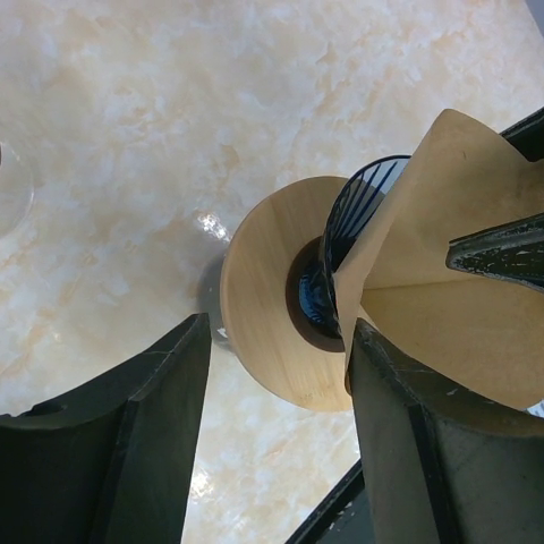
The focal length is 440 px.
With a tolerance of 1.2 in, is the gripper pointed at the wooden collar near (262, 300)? No
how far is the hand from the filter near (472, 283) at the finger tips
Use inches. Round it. 4 in
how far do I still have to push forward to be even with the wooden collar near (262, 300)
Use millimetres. 43 mm
